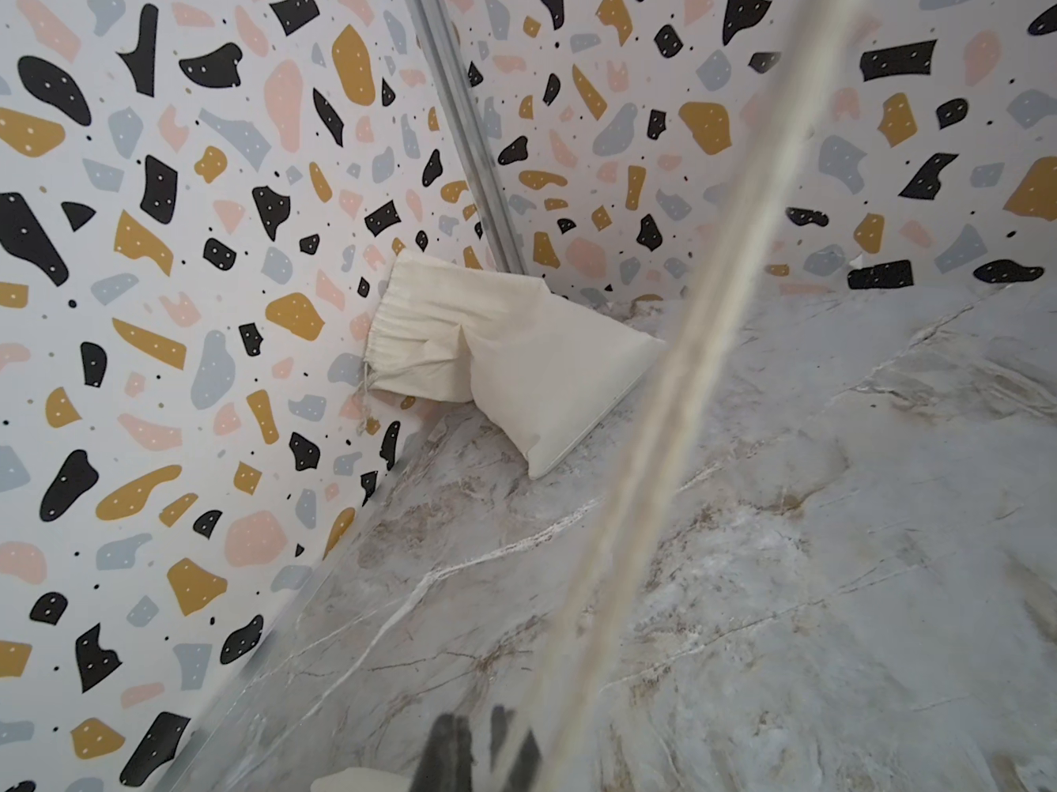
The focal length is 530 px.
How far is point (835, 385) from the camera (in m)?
0.459
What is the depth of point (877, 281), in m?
0.584
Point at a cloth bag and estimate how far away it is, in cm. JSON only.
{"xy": [473, 333], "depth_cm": 54.7}
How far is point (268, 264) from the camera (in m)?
0.487
